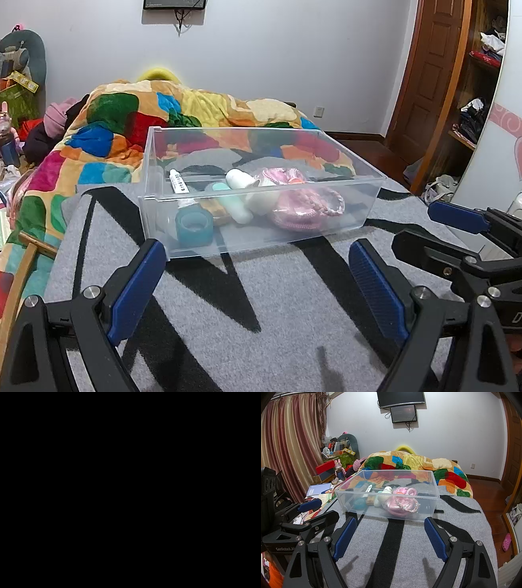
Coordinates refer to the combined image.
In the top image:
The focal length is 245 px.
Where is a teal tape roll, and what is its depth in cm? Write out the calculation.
Position in the image: (194, 226)
Edge pixels: (175, 228), (213, 223)
Size in the image = √((213 − 175)² + (228 − 223)²) = 38 px
True size ≈ 3.2 cm
Depth = focal length × true size / size in the image = 245 × 3.2 / 38 = 20.6 cm
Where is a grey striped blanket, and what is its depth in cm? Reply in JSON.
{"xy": [258, 335], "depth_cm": 15.5}
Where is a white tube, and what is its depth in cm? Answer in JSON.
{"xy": [179, 183], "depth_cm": 29.7}
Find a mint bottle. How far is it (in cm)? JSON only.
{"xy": [235, 206], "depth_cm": 19.8}
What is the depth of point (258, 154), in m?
0.36
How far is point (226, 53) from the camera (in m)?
1.56
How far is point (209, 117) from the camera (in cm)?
83.7
